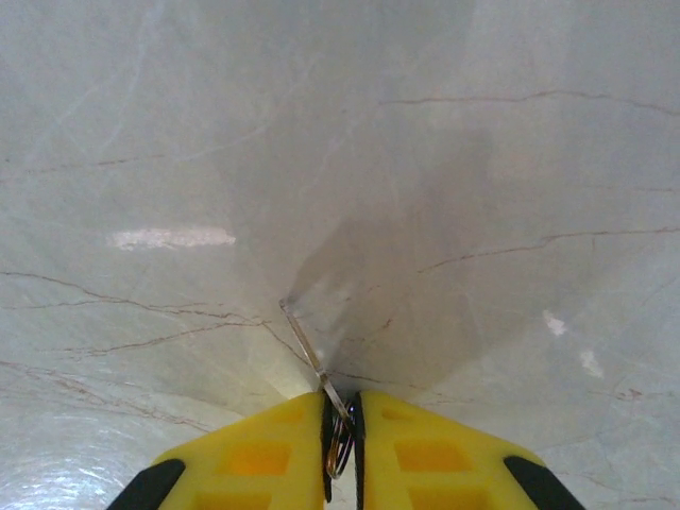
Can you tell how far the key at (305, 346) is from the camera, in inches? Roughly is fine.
3 in
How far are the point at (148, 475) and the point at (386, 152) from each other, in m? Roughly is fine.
0.06 m
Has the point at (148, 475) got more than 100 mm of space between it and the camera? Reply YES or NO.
NO
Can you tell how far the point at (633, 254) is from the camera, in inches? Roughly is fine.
3 in
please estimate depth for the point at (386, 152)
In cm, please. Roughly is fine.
6 cm
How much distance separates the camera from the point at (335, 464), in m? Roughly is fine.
0.09 m
